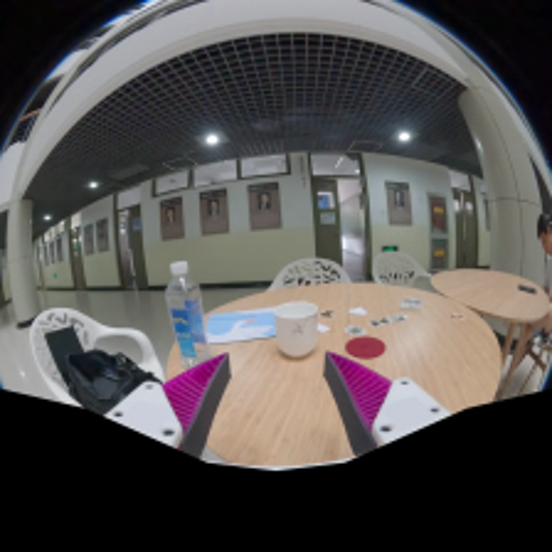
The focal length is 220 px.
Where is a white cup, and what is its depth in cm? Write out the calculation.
Pixel: (299, 328)
Edge pixels: (277, 328), (316, 328)
Size in pixels = 316 - 277 = 39 px
Actual size ≈ 7.6 cm
Depth = focal length · actual size / size in pixels = 220 · 7.6 / 39 = 42.9 cm
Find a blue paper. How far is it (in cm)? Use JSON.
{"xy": [242, 324], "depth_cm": 61.0}
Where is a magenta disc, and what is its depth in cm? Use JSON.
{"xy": [365, 348], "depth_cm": 41.9}
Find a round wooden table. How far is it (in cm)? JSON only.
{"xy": [284, 395], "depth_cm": 30.6}
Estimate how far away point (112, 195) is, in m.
4.004
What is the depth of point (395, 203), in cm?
380.0
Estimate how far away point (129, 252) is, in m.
4.419
